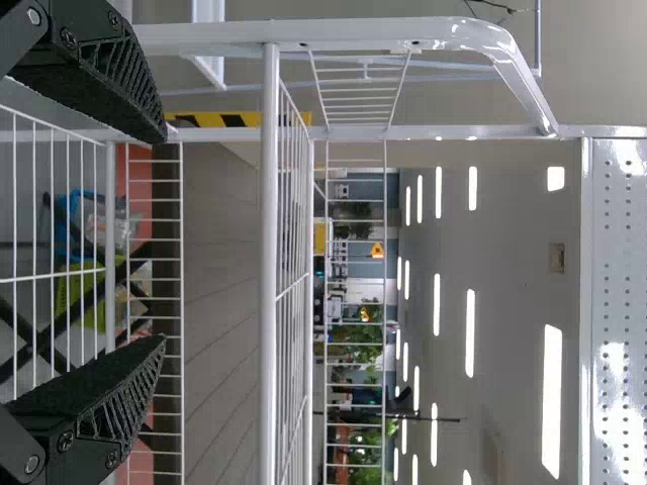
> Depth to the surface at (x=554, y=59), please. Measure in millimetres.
around 1451 mm
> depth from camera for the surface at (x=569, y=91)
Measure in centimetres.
around 144.5 cm
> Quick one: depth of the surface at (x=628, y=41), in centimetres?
around 142.4 cm
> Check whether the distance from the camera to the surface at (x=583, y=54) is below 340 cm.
yes
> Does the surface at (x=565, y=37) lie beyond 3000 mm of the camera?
no
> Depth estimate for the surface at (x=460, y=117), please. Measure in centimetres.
around 148.7 cm
